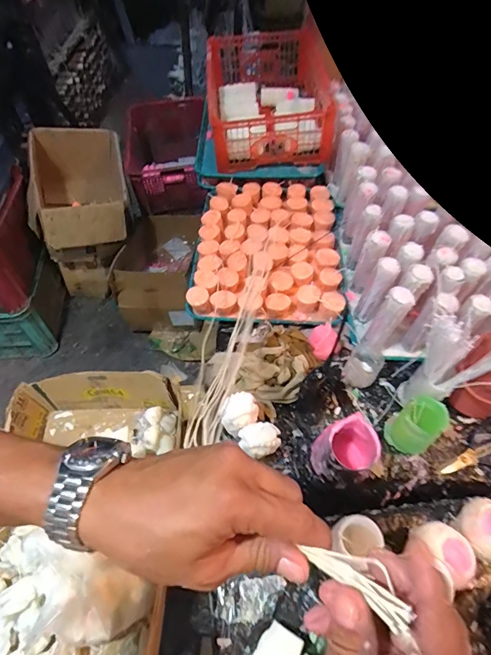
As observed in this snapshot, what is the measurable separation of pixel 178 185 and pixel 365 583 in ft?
5.327

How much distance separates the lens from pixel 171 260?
6.256 ft

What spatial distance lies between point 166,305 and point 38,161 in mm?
861

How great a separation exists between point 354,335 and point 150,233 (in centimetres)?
123.0

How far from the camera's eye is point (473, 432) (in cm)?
74.9

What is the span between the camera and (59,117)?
2.264 metres

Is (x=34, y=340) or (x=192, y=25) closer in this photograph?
(x=34, y=340)

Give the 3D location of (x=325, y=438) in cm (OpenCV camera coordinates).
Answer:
(12.9, 17.9, 63.9)

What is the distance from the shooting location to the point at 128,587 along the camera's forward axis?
631 mm

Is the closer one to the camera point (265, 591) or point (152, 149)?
point (265, 591)

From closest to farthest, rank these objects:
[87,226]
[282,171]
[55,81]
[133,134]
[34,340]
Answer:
[282,171]
[87,226]
[34,340]
[133,134]
[55,81]

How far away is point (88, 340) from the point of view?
5.759ft

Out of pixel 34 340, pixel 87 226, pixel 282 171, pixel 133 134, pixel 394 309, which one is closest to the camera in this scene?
pixel 394 309

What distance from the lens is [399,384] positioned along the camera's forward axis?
798 mm

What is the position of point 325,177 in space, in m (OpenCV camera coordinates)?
(0.226, -0.426, 1.119)

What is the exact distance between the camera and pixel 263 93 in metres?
1.216

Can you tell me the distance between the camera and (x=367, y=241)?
2.656 ft

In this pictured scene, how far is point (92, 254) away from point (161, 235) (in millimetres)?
315

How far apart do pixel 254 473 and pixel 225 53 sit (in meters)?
1.394

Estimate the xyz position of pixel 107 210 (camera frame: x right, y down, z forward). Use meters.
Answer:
(-0.509, -0.432, 1.450)

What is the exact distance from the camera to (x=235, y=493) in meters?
0.216

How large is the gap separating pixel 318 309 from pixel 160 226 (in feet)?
3.750

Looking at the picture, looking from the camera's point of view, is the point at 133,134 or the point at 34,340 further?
the point at 133,134
